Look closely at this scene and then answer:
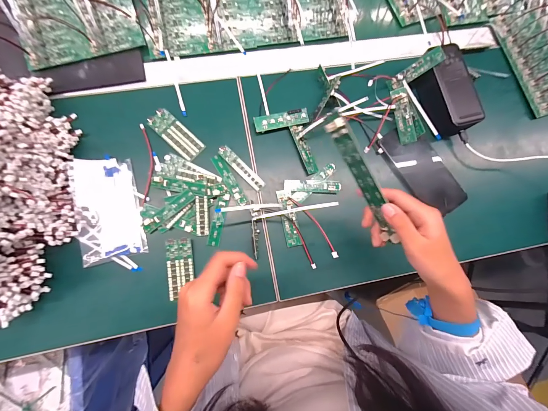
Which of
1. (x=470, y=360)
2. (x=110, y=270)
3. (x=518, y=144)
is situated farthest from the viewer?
(x=518, y=144)

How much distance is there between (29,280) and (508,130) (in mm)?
720

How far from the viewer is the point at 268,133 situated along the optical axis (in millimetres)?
409

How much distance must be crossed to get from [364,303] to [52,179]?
0.81 metres

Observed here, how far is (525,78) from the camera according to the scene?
45.2 cm

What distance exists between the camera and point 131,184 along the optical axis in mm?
377

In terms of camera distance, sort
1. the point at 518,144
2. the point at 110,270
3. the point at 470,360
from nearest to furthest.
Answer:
the point at 470,360
the point at 110,270
the point at 518,144

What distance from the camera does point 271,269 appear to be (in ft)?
1.25

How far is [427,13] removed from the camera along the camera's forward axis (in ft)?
1.52

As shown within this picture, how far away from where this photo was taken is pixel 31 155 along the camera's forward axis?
0.32 meters

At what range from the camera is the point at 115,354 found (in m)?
0.55

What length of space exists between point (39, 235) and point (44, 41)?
281 millimetres

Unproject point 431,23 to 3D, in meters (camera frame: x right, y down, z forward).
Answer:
(0.285, -0.328, 0.480)

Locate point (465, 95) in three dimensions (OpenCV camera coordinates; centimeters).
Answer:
(28.2, -16.2, 39.1)

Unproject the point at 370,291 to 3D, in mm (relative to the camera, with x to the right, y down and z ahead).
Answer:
(297, 264, 814)

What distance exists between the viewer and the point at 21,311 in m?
0.32

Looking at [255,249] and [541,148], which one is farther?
[541,148]

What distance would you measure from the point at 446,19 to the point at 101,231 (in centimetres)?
65.2

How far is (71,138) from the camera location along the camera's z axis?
0.36 meters

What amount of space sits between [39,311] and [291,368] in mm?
353

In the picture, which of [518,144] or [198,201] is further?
[518,144]

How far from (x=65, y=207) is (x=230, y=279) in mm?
262

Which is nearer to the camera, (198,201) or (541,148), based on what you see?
(198,201)
